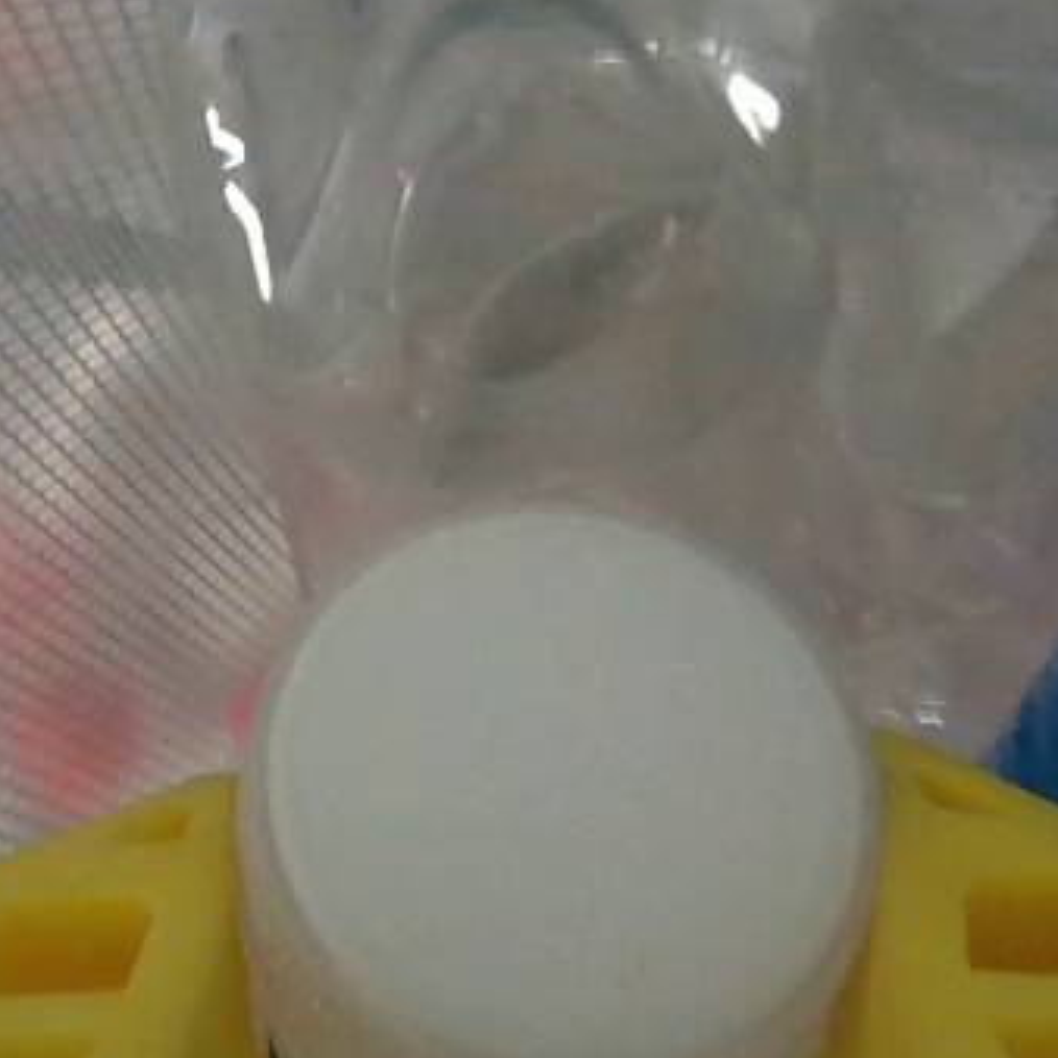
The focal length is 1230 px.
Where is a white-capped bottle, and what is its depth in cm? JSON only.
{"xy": [558, 787], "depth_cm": 6.7}
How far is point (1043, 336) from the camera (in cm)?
24.6
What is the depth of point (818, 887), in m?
0.07
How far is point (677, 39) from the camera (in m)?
0.27
